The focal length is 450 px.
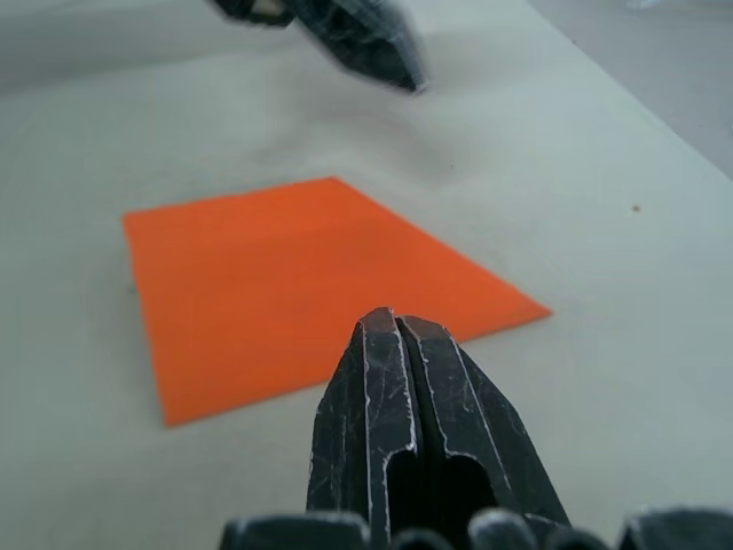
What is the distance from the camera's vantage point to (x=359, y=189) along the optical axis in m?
0.182

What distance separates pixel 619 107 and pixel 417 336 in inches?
8.39

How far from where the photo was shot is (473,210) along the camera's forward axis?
0.180 metres

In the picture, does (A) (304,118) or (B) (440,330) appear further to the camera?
(A) (304,118)

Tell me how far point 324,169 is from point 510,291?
89 mm

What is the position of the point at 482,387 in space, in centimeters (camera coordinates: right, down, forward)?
(1.8, 1.8, 6.9)

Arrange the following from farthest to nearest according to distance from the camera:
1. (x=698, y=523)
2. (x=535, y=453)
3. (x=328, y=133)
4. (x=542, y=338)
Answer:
(x=328, y=133) > (x=542, y=338) > (x=535, y=453) > (x=698, y=523)

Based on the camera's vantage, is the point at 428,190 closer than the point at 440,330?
No

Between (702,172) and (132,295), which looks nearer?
(132,295)

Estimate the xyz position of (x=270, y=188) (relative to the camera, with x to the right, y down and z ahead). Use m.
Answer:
(-0.039, -0.034, 0.182)

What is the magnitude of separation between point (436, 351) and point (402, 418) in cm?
1.6

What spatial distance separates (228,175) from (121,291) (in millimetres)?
63

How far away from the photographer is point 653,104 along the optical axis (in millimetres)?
230

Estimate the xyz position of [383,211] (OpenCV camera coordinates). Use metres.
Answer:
(0.006, -0.024, 0.177)

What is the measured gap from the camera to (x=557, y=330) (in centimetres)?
15.3

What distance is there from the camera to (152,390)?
13.8 cm

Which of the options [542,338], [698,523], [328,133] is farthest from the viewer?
[328,133]

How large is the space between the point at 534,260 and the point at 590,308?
1.02 inches

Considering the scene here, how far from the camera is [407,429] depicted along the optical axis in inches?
2.40

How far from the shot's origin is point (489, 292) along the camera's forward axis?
16.0 centimetres

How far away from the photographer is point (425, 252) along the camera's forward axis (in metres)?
0.168

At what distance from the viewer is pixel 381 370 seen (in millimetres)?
69
